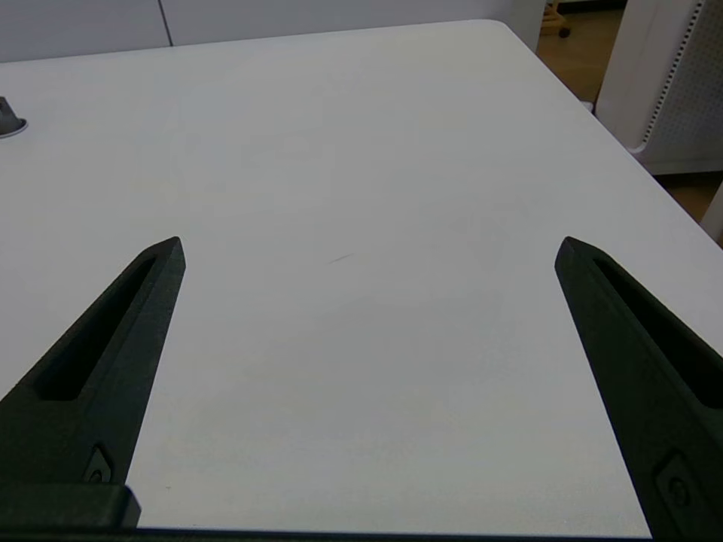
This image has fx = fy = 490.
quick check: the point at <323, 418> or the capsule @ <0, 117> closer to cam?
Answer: The point at <323, 418>.
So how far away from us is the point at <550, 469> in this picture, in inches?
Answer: Approximately 9.6 in.
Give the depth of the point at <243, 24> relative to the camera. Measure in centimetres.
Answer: Approximately 57.3 cm.
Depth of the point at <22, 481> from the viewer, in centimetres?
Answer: Approximately 6.6 cm.
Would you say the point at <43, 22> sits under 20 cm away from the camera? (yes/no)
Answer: No.
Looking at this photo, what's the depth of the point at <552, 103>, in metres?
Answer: Approximately 0.465 m.
